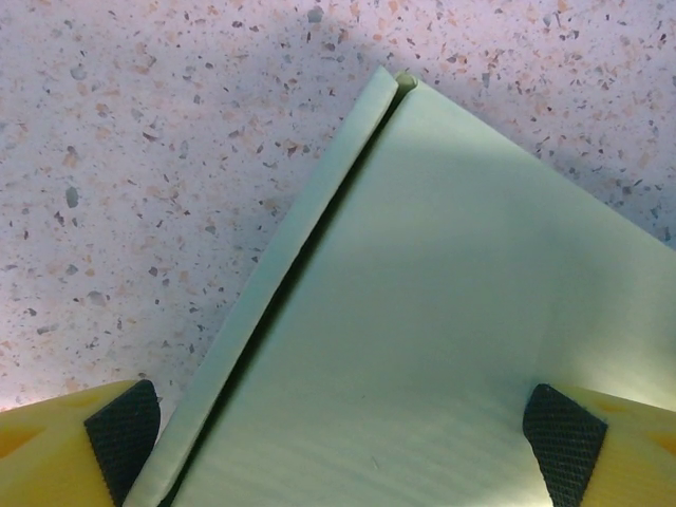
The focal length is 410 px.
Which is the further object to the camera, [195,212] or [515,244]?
[195,212]

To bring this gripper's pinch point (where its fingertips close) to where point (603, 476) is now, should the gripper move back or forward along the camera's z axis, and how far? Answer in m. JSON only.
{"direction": "back", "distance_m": 0.025}

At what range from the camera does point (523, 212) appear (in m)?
0.09

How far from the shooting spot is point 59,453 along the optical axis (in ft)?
0.21

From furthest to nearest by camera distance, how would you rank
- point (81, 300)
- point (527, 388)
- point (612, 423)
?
point (81, 300) > point (527, 388) > point (612, 423)

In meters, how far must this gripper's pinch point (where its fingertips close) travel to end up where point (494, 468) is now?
0.04

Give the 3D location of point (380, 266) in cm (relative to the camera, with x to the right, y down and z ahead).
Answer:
(0.9, 0.3, 8.5)

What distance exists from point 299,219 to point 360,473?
0.06 m

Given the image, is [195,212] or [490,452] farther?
[195,212]

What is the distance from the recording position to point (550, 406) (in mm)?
84

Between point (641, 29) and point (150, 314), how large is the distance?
0.576 ft

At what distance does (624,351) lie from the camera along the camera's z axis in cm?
9.6

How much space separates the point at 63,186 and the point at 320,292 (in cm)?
8.1

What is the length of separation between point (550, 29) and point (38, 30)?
148mm

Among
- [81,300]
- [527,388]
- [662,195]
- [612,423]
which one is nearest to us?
[612,423]

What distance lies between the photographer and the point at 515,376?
0.09 meters

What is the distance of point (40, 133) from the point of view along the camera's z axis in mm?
110

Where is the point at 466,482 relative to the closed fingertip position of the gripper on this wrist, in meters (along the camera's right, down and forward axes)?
(0.028, 0.018, 0.000)

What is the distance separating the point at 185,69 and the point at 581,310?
0.391ft

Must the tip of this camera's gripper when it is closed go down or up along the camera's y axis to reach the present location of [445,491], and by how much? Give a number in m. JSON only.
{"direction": "down", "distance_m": 0.020}

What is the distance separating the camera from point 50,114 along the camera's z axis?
11.0 centimetres

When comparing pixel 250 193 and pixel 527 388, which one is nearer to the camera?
pixel 527 388

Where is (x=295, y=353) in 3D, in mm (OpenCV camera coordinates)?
(-9, 20, 83)

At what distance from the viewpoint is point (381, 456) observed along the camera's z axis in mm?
89

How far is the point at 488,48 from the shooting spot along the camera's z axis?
0.12 metres

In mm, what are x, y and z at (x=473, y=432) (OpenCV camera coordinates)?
(31, 41, 92)

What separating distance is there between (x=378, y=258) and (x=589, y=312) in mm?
52
